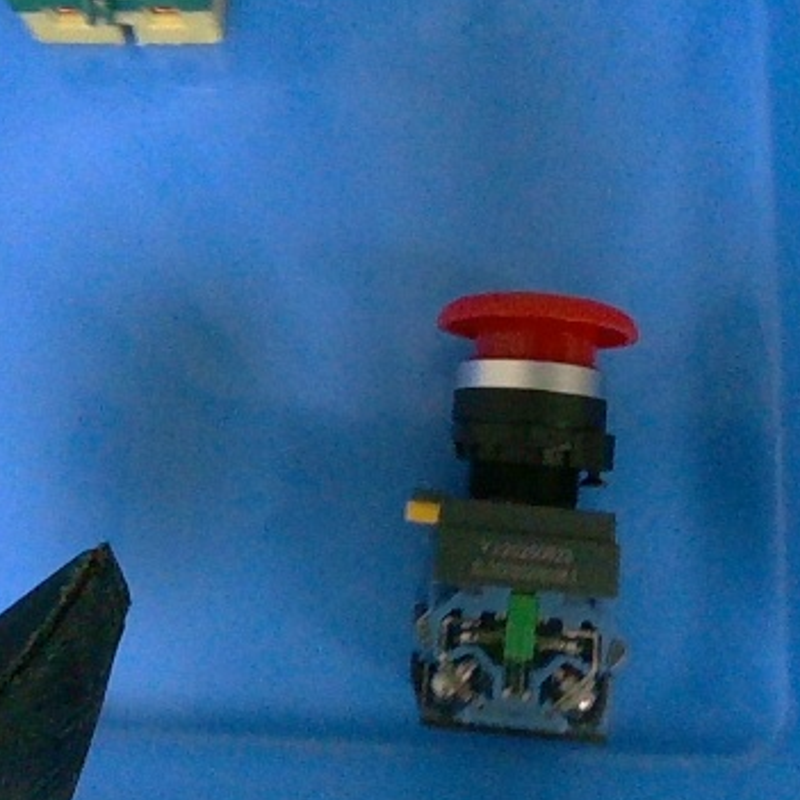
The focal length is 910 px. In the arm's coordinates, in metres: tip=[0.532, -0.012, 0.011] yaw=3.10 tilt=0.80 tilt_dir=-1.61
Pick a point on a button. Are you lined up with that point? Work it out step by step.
Button: at (523, 493)
Going straight down, the gripper lands at: (442, 579)
Offset right in the image ≈ 0.014 m
Offset up in the image ≈ 0.016 m
Image right, in the arm's axes = (cos(yaw), sin(yaw)) = (cos(3.10), sin(3.10)) = (-0.999, 0.042)
Image up, in the arm's axes = (-sin(yaw), cos(yaw)) = (-0.042, -0.999)
Move = offset right × image right + offset up × image up = 0.014 × (-0.999, 0.042) + 0.016 × (-0.042, -0.999) = (-0.015, -0.015) m
Target = tip + move = (0.532, -0.012) + (-0.015, -0.015) = (0.517, -0.027) m
Length of the move = √((-0.015)² + (-0.015)²) = 0.021 m
Lined up (within 0.02 m)? 0.021 ≥ 0.02, so no
